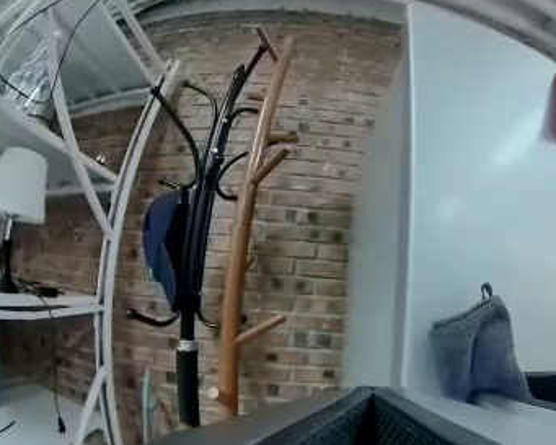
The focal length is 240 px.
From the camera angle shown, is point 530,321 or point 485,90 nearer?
point 530,321

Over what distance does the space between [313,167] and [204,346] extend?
0.71m

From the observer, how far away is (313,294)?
76.4cm

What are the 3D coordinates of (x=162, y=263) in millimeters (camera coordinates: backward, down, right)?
(-558, 82, -258)

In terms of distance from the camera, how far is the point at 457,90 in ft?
0.69

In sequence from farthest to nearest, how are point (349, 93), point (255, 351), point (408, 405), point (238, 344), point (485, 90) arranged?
point (349, 93) > point (255, 351) > point (238, 344) > point (485, 90) > point (408, 405)

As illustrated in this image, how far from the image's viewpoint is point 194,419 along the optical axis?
487 millimetres

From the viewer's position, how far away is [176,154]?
998mm

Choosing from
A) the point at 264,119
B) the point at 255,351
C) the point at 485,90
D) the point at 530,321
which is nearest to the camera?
the point at 530,321

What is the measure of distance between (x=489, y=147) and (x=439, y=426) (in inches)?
10.15

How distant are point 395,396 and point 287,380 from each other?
0.76m

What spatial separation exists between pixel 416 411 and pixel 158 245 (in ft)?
1.94

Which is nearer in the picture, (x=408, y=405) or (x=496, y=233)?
(x=408, y=405)

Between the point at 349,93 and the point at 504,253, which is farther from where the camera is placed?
the point at 349,93

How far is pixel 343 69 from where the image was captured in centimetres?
100.1

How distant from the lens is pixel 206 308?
81.4 cm

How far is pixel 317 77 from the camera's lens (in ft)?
3.29

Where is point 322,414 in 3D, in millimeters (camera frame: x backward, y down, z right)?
(-72, 69, 11)

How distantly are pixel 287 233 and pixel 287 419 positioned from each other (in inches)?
30.07

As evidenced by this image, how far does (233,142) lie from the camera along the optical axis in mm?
968

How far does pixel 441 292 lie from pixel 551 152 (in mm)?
238

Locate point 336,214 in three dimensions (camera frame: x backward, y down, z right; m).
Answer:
(-0.823, -0.031, 0.193)

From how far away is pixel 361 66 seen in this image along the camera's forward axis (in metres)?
1.00
